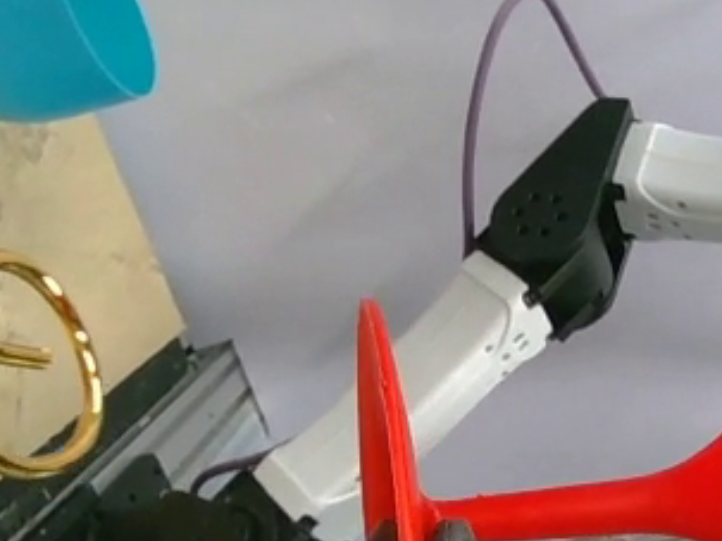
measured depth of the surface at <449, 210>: 79.6cm.
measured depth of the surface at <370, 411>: 14.8cm.
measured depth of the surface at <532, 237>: 54.6cm.
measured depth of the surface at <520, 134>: 76.8cm.
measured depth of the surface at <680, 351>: 78.7cm.
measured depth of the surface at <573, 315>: 57.3cm.
